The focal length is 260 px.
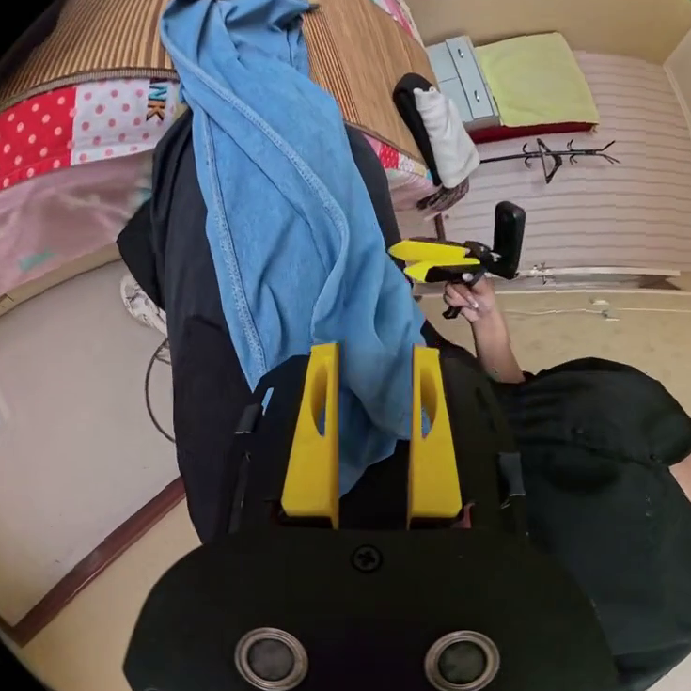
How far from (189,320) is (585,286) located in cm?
268.8

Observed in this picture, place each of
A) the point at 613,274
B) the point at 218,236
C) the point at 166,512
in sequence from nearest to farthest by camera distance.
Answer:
the point at 218,236 → the point at 166,512 → the point at 613,274

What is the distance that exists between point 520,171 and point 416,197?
83.66 inches

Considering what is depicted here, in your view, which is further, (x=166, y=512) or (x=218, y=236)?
(x=166, y=512)

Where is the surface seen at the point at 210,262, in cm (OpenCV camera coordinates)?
(-14.3, -8.6, 25.4)

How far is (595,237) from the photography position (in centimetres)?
189.0

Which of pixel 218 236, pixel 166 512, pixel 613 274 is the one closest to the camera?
pixel 218 236

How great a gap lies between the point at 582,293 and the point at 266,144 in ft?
7.819

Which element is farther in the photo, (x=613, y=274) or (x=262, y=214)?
(x=613, y=274)

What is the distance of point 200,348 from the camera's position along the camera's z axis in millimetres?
264

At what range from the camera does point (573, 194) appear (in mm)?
1862

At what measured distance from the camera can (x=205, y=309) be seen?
261 millimetres

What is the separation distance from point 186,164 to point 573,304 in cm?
219.0

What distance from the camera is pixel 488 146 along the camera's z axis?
2174 mm

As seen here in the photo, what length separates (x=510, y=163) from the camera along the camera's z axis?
2134mm

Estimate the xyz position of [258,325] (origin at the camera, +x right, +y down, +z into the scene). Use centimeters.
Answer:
(-8.4, -1.9, 24.7)

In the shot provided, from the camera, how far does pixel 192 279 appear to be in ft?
0.863

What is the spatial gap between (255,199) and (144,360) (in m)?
0.987

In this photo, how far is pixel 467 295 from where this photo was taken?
42.7 centimetres

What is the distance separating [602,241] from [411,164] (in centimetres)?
274.5

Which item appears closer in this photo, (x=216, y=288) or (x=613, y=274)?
(x=216, y=288)

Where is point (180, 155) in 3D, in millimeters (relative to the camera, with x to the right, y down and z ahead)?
(-224, -246, 261)

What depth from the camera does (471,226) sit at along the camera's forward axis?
112.93 inches
